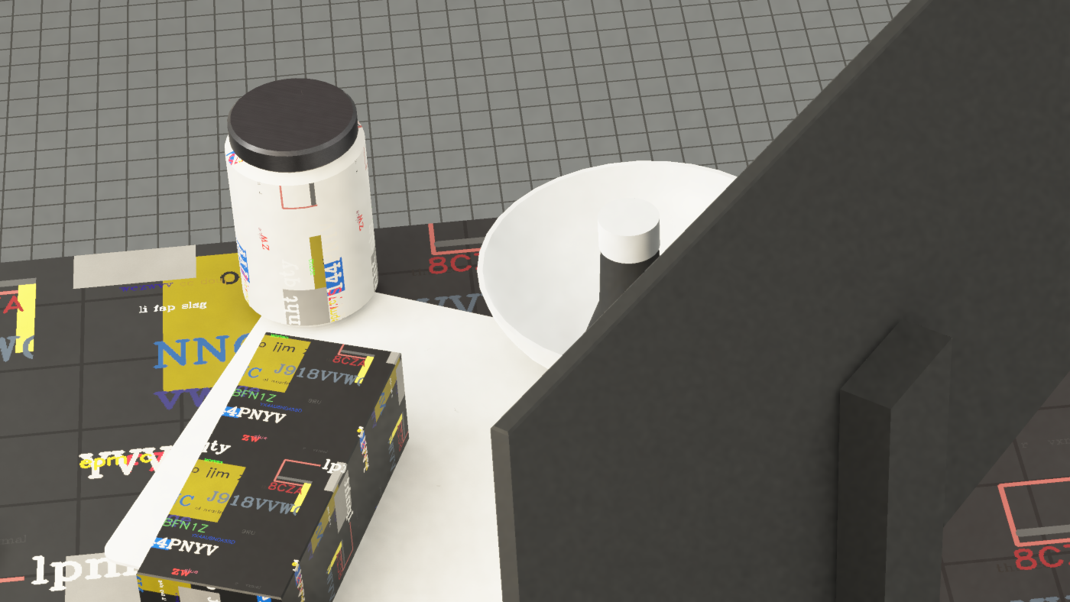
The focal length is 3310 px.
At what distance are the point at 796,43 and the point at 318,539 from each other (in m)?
1.640

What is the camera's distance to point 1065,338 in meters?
1.669

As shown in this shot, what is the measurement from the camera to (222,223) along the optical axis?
10.070 feet

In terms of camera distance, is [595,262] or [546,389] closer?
[546,389]

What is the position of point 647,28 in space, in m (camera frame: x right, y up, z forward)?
(0.112, 0.270, 3.280)

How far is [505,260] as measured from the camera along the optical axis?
1.893m

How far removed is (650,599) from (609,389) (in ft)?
0.433

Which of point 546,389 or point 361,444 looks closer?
point 546,389

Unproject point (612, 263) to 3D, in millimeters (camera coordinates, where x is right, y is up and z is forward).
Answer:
(38, 18, 1608)

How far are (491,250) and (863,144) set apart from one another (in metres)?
0.541

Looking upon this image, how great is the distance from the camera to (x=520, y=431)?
3.894 ft

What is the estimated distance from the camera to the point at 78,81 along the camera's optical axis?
3254 millimetres

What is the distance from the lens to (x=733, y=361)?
4.352 ft

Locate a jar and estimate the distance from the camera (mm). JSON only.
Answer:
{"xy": [301, 202], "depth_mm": 1846}

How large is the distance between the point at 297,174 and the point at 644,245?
30.6 centimetres

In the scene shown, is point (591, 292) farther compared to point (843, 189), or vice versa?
point (591, 292)

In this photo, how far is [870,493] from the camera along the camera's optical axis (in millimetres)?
1456

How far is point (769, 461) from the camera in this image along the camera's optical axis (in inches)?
54.83
